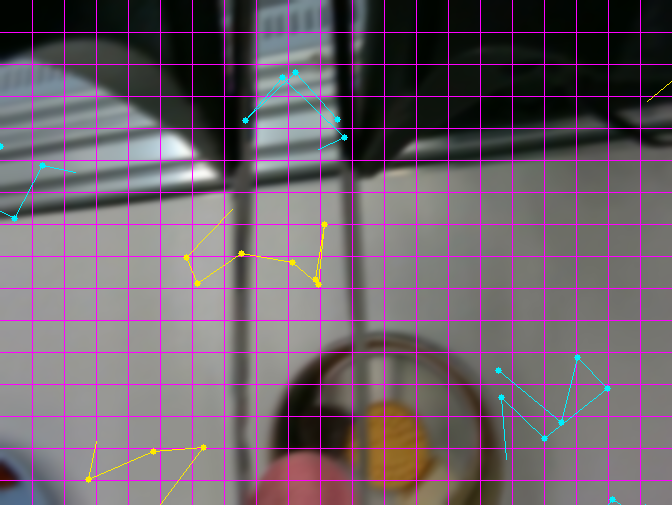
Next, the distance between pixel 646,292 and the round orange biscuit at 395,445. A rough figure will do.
17 centimeters

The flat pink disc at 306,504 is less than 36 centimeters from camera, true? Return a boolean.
True

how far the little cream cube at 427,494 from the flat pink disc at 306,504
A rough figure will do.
11 centimeters

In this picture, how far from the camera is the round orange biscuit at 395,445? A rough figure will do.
30 centimeters

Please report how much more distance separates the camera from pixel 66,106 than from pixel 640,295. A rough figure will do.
9 centimeters

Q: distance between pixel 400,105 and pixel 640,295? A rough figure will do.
28 centimeters

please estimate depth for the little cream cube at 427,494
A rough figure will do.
29 centimeters

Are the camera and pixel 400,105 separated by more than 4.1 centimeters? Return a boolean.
True

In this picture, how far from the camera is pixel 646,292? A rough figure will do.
31 centimeters

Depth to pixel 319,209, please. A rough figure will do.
35 centimeters

